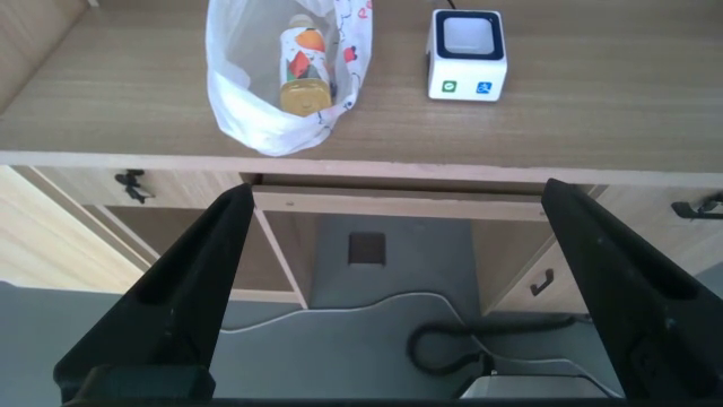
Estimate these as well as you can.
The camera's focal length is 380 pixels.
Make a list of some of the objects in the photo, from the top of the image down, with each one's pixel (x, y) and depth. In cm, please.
white plastic bag: [242, 42], 51.0 cm
white square device: [467, 51], 48.0 cm
bottle with orange label: [305, 91], 44.3 cm

